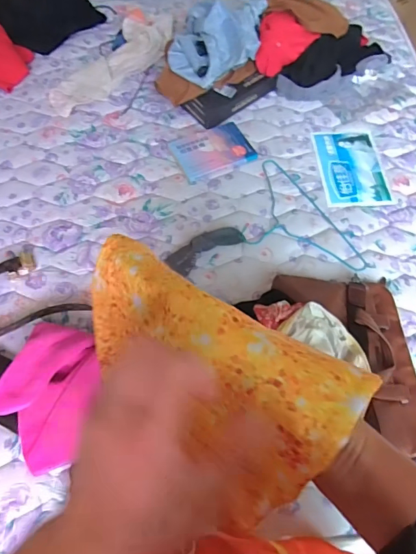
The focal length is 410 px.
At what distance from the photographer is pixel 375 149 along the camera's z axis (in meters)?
1.14

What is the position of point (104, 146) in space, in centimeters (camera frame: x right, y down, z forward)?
(-28.7, -36.1, 114.6)

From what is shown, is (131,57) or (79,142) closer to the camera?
(79,142)

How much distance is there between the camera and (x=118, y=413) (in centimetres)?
19.6

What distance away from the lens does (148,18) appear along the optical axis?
1.41m

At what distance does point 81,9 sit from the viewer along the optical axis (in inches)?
54.45

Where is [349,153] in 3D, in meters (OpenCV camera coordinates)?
(0.387, -0.340, 1.132)

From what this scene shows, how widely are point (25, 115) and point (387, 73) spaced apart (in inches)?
43.13

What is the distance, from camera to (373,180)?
107.9 centimetres

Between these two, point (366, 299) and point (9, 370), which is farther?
point (366, 299)

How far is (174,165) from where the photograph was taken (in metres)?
1.10

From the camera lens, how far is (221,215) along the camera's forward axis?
1.03m

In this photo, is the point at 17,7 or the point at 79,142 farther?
the point at 17,7

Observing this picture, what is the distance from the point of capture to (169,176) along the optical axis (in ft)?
3.57

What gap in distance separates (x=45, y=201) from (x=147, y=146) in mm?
312

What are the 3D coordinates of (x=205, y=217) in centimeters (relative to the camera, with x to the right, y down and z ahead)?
(-0.7, -14.8, 102.5)

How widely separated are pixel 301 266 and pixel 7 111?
3.115ft

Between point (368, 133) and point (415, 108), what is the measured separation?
18.3cm

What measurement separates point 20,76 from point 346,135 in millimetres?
987

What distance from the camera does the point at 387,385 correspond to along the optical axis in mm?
767

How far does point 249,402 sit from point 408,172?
1031 millimetres

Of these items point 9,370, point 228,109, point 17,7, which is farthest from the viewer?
point 17,7

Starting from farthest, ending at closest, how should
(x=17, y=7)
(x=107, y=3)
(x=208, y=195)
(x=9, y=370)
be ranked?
(x=107, y=3), (x=17, y=7), (x=208, y=195), (x=9, y=370)
